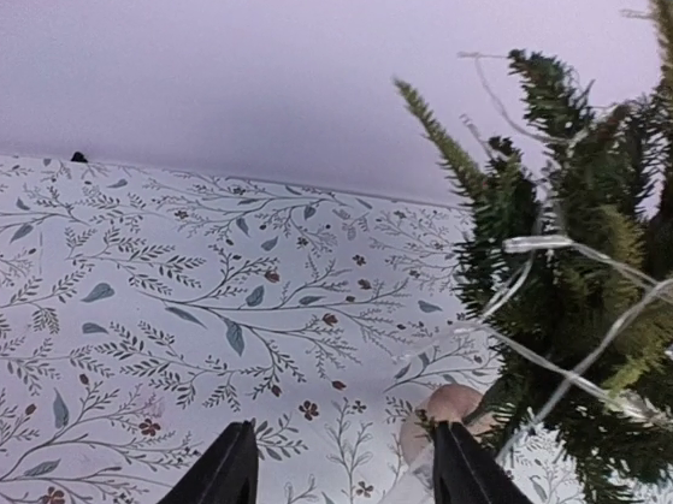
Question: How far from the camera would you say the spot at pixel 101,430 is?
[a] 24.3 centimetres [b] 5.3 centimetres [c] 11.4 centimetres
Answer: a

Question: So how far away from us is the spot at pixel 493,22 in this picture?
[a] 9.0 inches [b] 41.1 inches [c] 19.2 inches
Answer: c

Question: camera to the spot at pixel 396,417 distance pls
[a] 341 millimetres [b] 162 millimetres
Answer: a

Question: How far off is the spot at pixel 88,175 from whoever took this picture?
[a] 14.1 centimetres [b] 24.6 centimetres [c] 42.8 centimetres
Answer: c

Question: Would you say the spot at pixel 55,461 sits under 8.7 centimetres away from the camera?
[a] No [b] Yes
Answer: a

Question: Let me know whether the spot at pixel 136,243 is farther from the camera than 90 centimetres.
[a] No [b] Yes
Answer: a

